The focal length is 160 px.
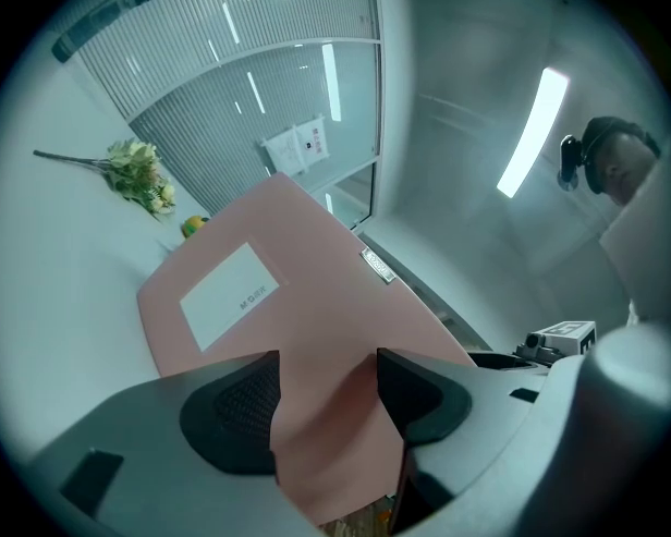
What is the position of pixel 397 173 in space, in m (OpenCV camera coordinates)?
(0.840, -1.289, 1.988)

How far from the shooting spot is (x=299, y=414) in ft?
0.27

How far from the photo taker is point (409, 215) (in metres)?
2.52

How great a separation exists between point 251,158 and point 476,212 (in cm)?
266.9

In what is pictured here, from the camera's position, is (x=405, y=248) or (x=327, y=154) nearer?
(x=327, y=154)

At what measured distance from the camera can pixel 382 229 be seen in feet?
8.04

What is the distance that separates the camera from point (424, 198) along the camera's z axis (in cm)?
238.3

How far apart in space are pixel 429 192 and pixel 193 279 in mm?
2877

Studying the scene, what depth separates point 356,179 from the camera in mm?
1783

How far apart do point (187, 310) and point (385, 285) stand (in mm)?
152

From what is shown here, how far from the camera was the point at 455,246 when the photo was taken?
7.048ft

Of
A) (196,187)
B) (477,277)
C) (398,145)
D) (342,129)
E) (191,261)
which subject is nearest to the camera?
(191,261)

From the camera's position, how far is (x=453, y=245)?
2.16m

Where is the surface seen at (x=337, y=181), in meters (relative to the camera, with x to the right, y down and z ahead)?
(0.019, -0.831, 1.458)

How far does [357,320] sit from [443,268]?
2.44 m

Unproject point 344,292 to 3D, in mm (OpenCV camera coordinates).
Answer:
(6, 16, 110)

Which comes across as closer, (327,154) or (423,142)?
(327,154)

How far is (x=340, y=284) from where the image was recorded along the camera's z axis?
4.39 inches

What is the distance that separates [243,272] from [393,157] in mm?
2237

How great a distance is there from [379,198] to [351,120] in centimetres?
120.2

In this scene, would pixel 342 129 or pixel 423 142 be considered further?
pixel 423 142

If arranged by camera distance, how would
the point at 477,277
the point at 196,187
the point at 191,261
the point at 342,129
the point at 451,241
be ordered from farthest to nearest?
the point at 451,241 → the point at 477,277 → the point at 342,129 → the point at 196,187 → the point at 191,261

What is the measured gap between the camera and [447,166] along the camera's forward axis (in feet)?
5.61
